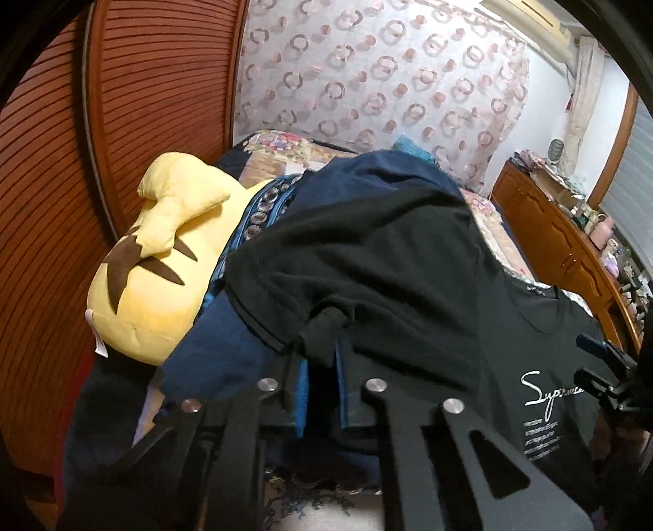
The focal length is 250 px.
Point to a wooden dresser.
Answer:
[563,241]

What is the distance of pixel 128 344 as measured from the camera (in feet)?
0.81

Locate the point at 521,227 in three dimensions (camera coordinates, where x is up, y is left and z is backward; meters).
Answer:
(0.334, -1.529, -1.475)

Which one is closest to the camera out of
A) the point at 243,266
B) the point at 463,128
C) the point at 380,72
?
the point at 243,266

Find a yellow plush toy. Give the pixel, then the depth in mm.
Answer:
(163,261), 307 mm

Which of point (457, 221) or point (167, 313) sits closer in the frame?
point (457, 221)

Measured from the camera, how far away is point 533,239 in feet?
4.38

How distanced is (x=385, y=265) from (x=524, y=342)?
24.0 cm

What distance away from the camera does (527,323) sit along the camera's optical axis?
0.25m

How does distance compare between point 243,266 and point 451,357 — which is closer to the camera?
point 451,357

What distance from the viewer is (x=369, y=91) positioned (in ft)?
4.82

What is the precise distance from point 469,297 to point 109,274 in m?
0.39

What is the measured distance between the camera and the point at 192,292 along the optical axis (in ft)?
1.03

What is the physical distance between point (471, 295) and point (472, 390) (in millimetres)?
69

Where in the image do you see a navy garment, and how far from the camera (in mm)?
[229, 351], 110 mm

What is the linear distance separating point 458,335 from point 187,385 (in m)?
0.15

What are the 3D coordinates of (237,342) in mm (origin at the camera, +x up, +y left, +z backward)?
(-35, 43, -115)

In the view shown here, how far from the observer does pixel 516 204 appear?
154.9 cm

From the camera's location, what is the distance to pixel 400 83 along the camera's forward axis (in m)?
1.40

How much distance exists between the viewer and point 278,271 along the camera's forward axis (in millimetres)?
145
